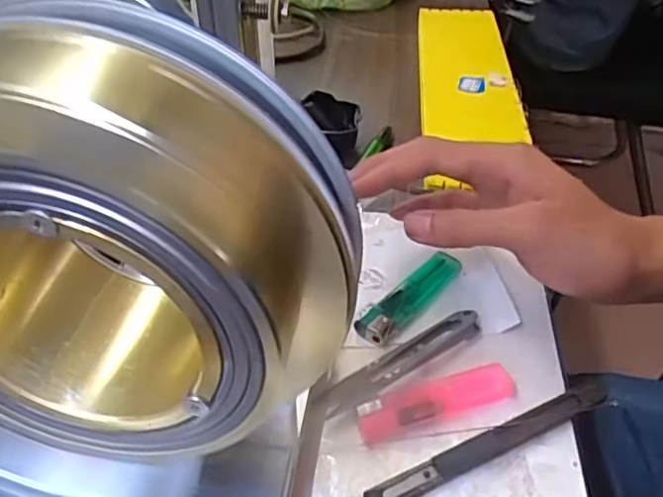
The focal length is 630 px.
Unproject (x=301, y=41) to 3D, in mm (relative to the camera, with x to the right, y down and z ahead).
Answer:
(-31, -212, 640)

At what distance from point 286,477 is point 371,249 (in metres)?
0.18

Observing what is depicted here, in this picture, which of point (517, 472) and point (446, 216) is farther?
point (446, 216)

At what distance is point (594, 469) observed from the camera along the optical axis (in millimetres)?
406

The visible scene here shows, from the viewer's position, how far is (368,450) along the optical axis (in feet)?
0.93

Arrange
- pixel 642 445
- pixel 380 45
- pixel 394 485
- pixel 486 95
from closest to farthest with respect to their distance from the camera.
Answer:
pixel 394 485, pixel 642 445, pixel 486 95, pixel 380 45

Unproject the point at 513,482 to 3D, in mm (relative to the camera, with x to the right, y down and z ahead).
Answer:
(79, 102, 274)

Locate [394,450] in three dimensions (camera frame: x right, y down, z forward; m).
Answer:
(0.029, 0.092, 0.284)

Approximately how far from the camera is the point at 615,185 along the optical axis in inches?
65.50

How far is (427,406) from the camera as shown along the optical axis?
0.29 meters

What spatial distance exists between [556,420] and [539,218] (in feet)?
0.31

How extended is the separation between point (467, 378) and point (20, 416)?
8.24 inches

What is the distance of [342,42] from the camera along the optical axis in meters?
0.65

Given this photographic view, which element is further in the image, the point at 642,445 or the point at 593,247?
the point at 642,445

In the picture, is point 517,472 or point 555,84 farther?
point 555,84

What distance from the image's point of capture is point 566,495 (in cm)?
26.9

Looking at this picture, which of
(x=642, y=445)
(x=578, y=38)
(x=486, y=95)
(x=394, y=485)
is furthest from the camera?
(x=578, y=38)

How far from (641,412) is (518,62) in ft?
2.57

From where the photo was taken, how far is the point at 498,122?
523 mm

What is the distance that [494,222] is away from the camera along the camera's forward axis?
0.973 ft

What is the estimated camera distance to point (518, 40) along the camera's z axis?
1.03 m

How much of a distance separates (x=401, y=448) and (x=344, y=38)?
488 millimetres

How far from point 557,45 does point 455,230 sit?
33.72 inches
